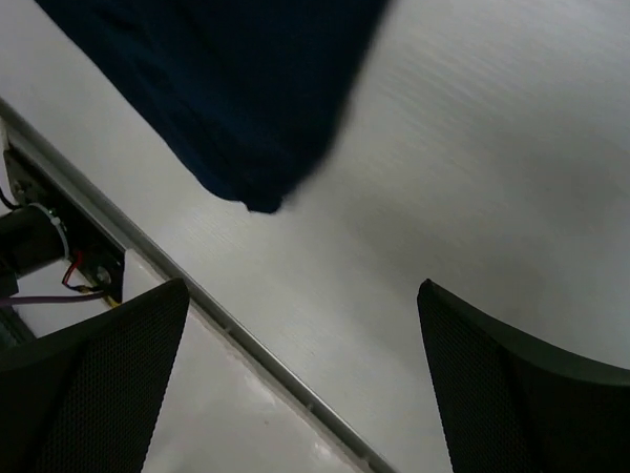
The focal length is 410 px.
lens-to-point at (x=566, y=209) distance	154 mm.
which farther the point at (x=349, y=336) vs the point at (x=571, y=206)	The point at (x=349, y=336).
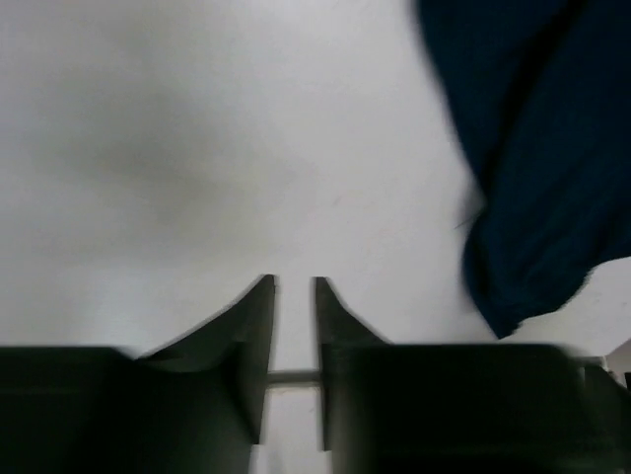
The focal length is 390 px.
lens-to-point at (x=494, y=265) distance	315 mm.
which farther the point at (x=175, y=378) vs the point at (x=357, y=220)	The point at (x=357, y=220).
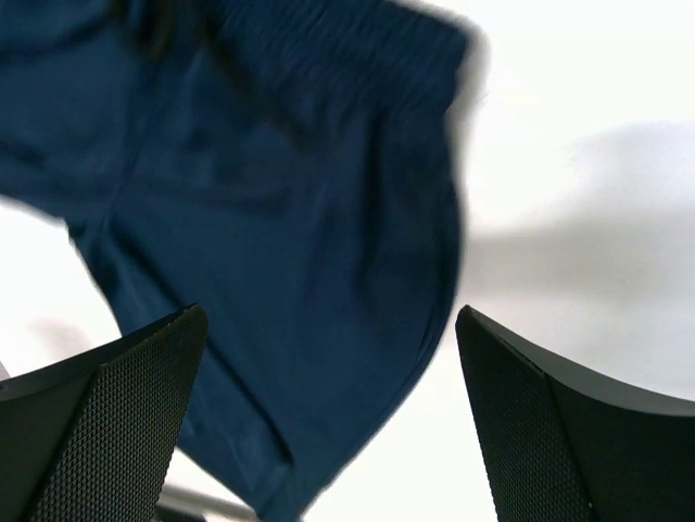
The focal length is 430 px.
lens-to-point at (x=24, y=92) distance	349 mm.
which farther the point at (x=136, y=431) vs the point at (x=618, y=286)	The point at (x=618, y=286).
